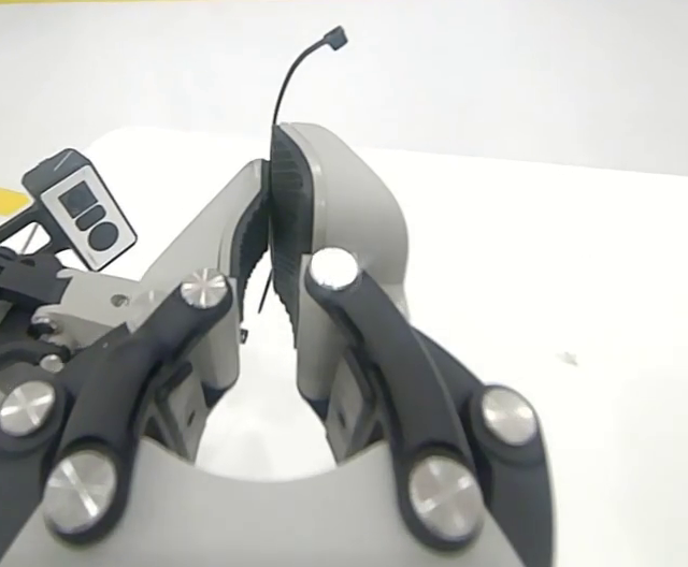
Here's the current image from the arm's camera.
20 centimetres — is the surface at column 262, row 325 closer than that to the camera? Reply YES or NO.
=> NO
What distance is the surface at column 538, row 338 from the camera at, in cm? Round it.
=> 37 centimetres
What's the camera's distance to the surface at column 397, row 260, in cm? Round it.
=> 10 centimetres
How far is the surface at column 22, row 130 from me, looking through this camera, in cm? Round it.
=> 172 centimetres
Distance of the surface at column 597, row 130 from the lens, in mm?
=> 1401 millimetres
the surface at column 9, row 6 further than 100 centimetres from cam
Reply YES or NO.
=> YES
